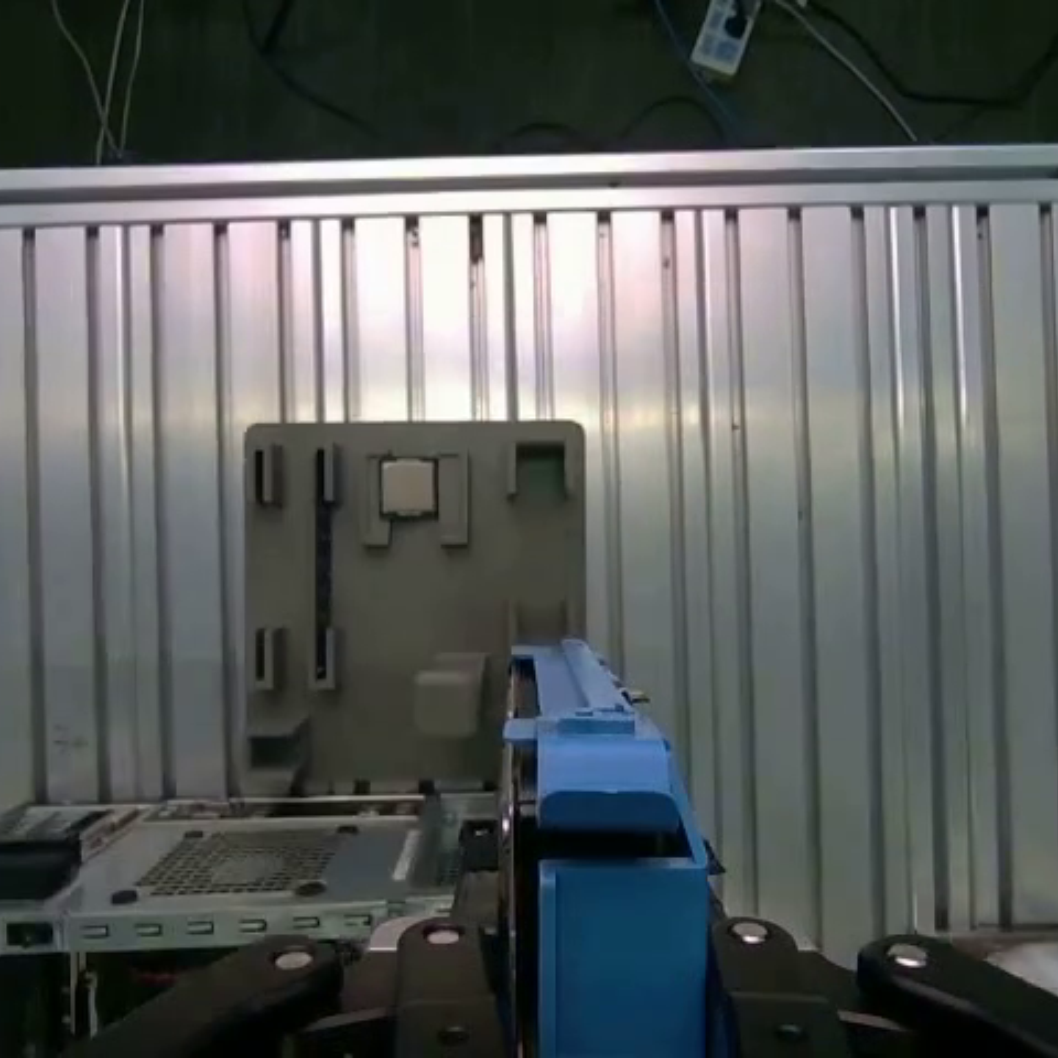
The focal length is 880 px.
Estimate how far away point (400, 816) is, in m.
0.485
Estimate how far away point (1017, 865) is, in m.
0.542
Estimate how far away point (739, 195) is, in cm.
54.7
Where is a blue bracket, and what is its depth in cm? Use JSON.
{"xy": [624, 913], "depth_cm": 11.1}
